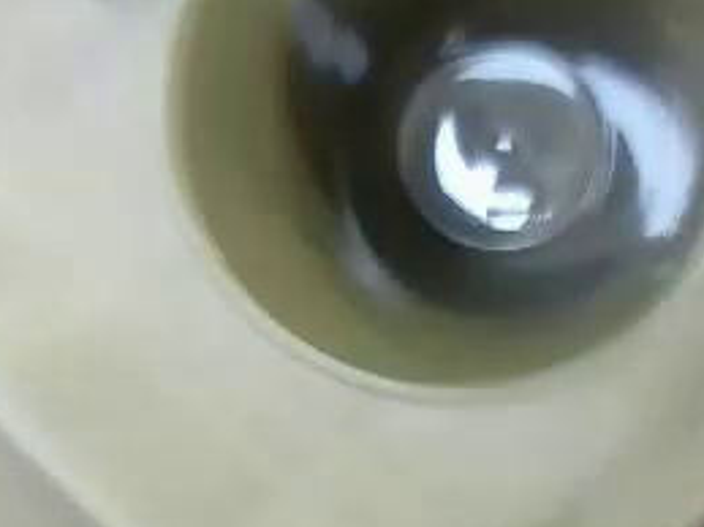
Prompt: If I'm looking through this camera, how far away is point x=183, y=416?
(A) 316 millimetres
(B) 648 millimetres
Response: (A)

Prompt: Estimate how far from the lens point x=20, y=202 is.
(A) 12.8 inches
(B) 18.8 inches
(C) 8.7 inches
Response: (A)

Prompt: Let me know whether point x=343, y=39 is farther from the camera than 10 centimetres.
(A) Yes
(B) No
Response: (A)

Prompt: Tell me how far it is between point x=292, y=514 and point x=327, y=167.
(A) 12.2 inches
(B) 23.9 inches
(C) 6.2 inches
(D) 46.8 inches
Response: (C)

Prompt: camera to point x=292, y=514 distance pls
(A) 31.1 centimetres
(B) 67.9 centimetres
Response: (A)

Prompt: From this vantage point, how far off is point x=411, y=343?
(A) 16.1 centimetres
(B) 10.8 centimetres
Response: (A)

